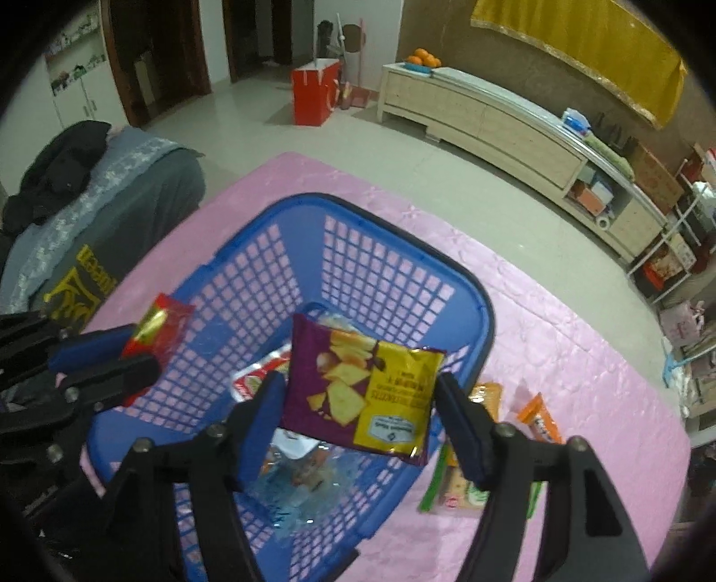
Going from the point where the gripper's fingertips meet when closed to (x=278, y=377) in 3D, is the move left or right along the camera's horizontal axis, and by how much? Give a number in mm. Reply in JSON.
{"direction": "left", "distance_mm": 35}

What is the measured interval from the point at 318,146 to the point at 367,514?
140.7cm

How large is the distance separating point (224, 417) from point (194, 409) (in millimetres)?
34

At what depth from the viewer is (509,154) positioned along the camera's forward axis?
106.4 centimetres

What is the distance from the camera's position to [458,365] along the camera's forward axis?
0.152 metres

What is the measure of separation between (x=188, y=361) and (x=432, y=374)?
0.178 m

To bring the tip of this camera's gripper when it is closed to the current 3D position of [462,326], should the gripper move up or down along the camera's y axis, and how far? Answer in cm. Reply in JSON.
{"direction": "up", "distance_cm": 2.2}

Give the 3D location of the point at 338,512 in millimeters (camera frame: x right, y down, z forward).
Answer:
(-13, 132, 137)

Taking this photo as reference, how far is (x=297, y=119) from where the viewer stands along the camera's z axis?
1.253 metres

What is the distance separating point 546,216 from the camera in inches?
41.88

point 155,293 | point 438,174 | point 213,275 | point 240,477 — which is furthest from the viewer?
point 438,174

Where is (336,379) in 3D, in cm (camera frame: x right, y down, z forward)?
(-0.9, 3.1, 11.0)

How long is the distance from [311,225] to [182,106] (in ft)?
9.192

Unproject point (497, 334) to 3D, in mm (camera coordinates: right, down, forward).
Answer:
(160, 34, 289)

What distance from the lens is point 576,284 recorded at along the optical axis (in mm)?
898

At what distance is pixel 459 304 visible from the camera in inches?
6.93

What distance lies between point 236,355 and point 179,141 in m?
1.857

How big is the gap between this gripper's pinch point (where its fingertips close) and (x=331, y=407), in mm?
26

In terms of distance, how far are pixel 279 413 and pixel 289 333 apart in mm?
180

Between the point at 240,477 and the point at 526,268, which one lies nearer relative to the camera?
the point at 240,477

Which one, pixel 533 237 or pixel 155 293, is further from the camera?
pixel 533 237

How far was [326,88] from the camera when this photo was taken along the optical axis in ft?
3.706

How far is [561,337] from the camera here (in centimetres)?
29.1

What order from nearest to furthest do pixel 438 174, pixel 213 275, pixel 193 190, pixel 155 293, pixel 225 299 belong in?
pixel 213 275, pixel 225 299, pixel 155 293, pixel 193 190, pixel 438 174

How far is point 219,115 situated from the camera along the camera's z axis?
4.677 feet

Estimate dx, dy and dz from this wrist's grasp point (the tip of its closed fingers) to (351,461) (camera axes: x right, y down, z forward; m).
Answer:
(-0.007, 0.070, 0.036)

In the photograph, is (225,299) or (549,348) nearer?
(225,299)
